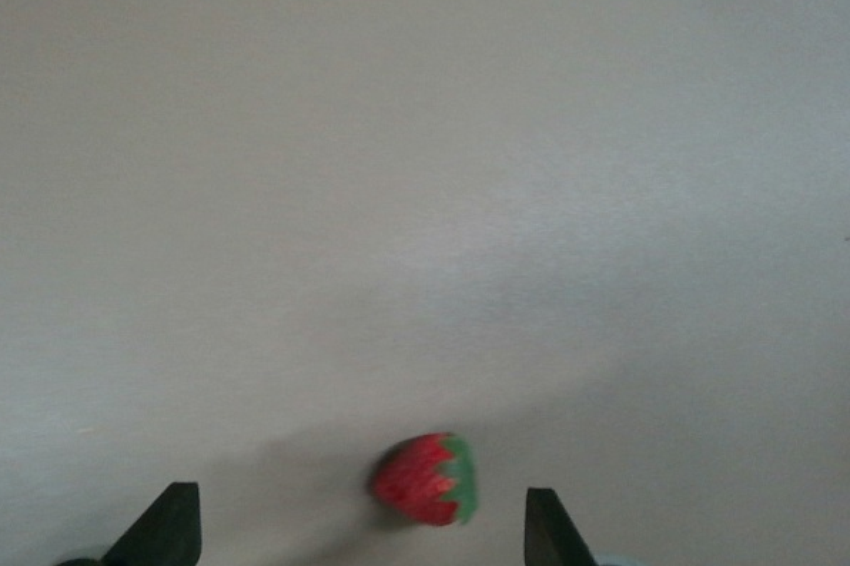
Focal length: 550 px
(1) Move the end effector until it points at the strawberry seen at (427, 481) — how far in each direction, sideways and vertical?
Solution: Translate 0.020 m right and 0.004 m up.
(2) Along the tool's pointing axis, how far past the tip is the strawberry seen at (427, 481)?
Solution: Close to 0.019 m.
